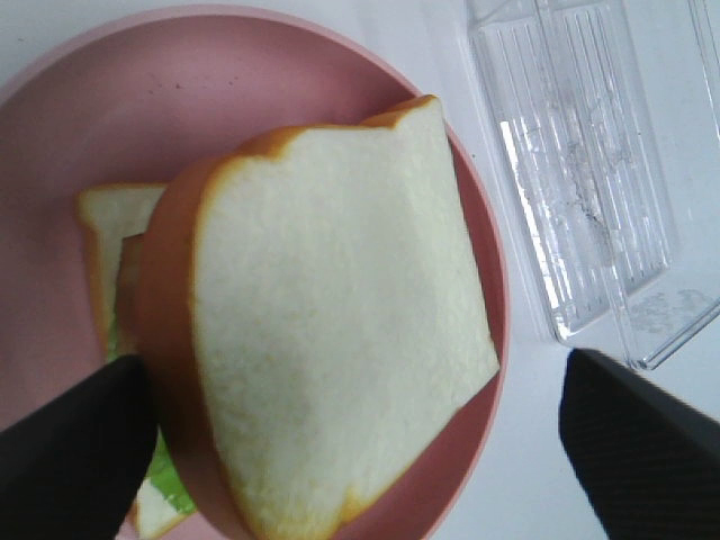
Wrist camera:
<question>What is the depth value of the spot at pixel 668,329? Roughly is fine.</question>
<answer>29 centimetres</answer>
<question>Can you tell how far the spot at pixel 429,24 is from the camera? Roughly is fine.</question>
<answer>26 centimetres</answer>
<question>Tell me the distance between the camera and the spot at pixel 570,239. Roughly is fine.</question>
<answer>28 centimetres</answer>
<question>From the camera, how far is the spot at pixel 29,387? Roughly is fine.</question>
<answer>17 centimetres</answer>
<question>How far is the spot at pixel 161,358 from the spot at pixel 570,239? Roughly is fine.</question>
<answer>23 centimetres</answer>
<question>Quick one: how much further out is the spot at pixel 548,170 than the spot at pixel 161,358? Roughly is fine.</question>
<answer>19 centimetres</answer>
